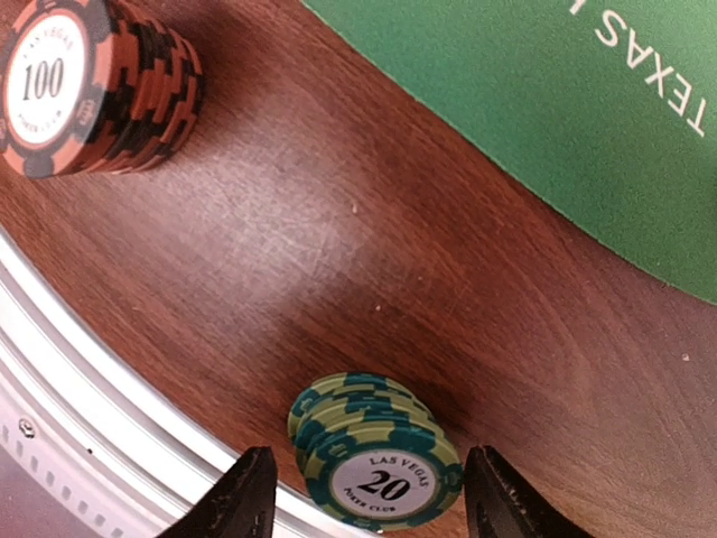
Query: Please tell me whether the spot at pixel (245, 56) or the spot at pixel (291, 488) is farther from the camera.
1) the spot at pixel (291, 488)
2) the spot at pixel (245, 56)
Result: 1
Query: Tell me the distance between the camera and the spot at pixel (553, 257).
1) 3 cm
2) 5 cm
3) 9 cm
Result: 3
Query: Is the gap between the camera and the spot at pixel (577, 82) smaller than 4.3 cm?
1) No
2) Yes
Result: 1
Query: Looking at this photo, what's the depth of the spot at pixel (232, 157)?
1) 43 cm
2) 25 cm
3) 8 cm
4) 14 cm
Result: 3
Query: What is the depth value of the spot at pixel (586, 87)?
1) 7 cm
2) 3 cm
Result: 1
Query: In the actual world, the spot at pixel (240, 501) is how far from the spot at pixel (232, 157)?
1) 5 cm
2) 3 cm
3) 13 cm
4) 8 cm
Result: 4
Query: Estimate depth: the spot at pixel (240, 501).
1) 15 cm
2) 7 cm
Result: 2
